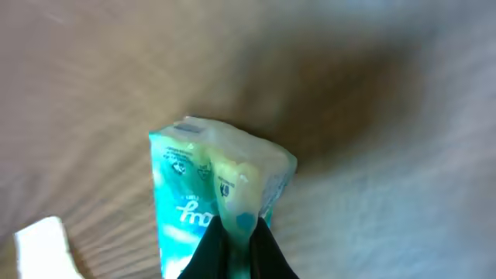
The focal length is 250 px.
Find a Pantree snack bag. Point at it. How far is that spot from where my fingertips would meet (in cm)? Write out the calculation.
Where the fingertips would meet: pixel (245, 230), depth ≈ 9.5 cm
Pantree snack bag: pixel (222, 170), depth ≈ 8.0 cm
Ahead = object depth - fingertip depth = 8.0 - 9.5 = -1.5 cm
Right of the fingertips ≈ -0.7 cm
Down from the fingertips ≈ -2.4 cm
Distance = sqrt(ahead^2 + right^2 + down^2) = sqrt((-1.5)^2 + (-0.7)^2 + (-2.4)^2) = 2.9 cm
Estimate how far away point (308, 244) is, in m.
0.118
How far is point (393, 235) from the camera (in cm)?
10.3
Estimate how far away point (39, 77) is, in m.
0.148
